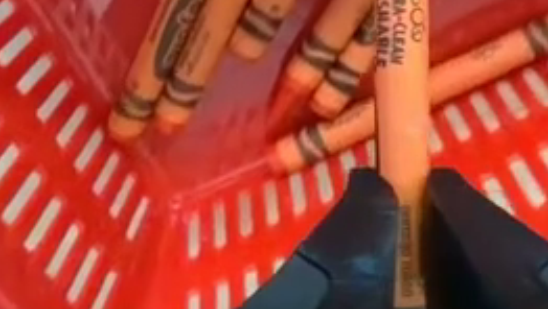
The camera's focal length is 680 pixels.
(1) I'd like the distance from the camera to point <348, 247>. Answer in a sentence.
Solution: The z-distance from the camera to point <348, 247> is 77 millimeters.
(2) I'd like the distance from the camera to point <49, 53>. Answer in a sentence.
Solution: The z-distance from the camera to point <49, 53> is 157 millimeters.
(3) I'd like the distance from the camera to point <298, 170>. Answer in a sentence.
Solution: The z-distance from the camera to point <298, 170> is 176 millimeters.
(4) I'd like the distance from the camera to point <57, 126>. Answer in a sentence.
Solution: The z-distance from the camera to point <57, 126> is 155 millimeters.
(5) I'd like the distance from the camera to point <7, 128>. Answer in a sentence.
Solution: The z-distance from the camera to point <7, 128> is 141 millimeters.
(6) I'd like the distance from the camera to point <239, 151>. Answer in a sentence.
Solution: The z-distance from the camera to point <239, 151> is 180 millimeters.
